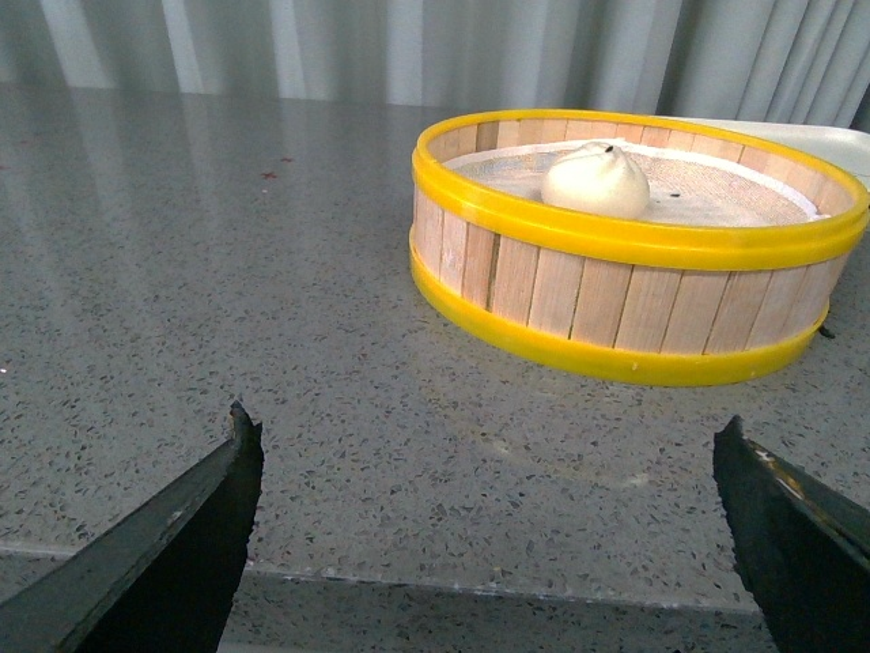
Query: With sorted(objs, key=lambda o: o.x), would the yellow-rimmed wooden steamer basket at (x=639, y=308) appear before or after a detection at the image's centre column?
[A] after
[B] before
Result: A
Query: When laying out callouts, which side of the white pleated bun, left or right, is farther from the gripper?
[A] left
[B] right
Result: B
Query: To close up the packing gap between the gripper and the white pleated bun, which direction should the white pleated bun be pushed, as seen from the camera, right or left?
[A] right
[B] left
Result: B
